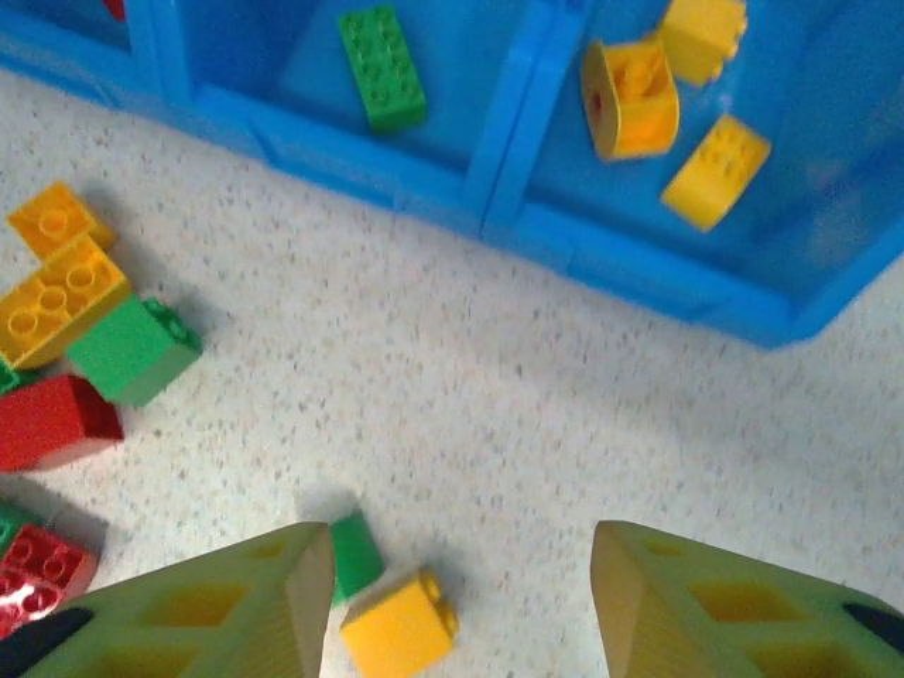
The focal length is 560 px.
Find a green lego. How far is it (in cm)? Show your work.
Location: (382, 64)
Endpoints: (353, 78), (413, 59)
Span in the image = √((413 − 353)² + (78 − 59)²) = 63 px
Real span ≈ 3.4 cm
Distance = focal length × real span ÷ span in the image = 560 × 3.4 ÷ 63 = 30.2 cm
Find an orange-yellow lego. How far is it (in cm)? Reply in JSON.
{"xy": [400, 622], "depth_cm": 22.9}
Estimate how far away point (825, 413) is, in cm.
28.8
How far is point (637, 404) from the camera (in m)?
0.28
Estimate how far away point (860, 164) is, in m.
0.23
